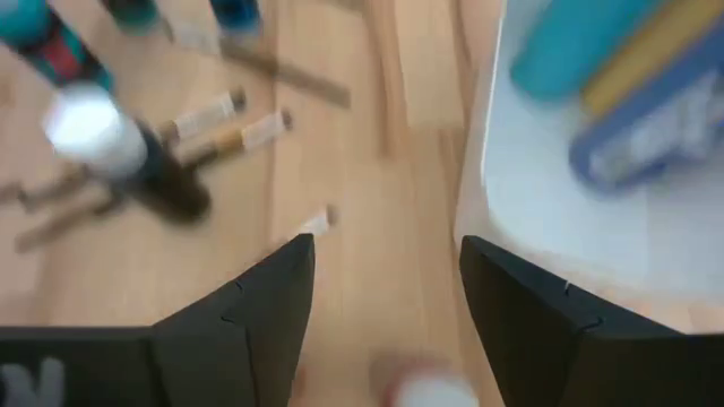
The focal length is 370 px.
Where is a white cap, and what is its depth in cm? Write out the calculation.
Location: (94, 136)
Endpoints: (82, 161), (114, 103)
Apparent size = √((114 − 82)² + (161 − 103)²) = 66 px
Actual size ≈ 2.6 cm
Depth = focal length × actual size / apparent size = 370 × 2.6 / 66 = 14.6 cm
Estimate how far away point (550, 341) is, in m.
0.065
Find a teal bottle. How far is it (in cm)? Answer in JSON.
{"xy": [584, 27], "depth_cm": 20.4}
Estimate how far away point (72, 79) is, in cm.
23.1
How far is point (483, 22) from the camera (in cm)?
29.1
